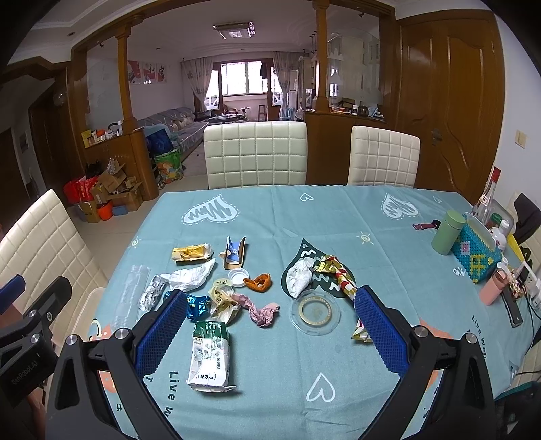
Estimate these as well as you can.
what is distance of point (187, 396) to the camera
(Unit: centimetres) Roughly 21.1 centimetres.
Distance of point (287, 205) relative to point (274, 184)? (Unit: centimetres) Roughly 24.8 centimetres in a straight line.
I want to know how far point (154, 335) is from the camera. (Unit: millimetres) Around 72 millimetres.
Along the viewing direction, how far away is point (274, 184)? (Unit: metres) It's about 0.818 metres away.
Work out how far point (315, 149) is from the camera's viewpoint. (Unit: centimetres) Point (315, 149) sits about 193.6 centimetres away.
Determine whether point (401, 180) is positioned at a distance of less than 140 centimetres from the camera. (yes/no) Yes
